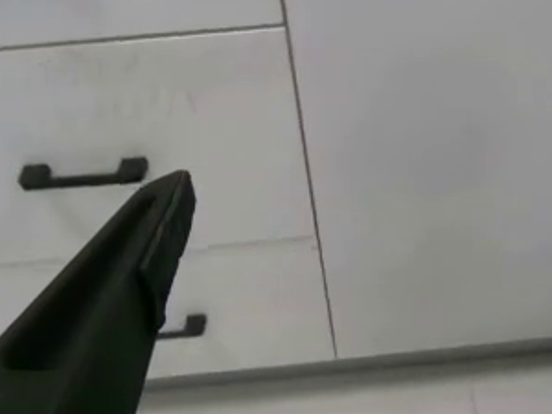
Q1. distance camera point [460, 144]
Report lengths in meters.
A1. 0.516

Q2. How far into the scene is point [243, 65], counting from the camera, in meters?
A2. 0.482

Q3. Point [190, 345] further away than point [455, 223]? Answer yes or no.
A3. yes

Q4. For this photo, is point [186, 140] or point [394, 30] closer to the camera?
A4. point [394, 30]

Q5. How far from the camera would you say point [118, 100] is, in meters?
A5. 0.511

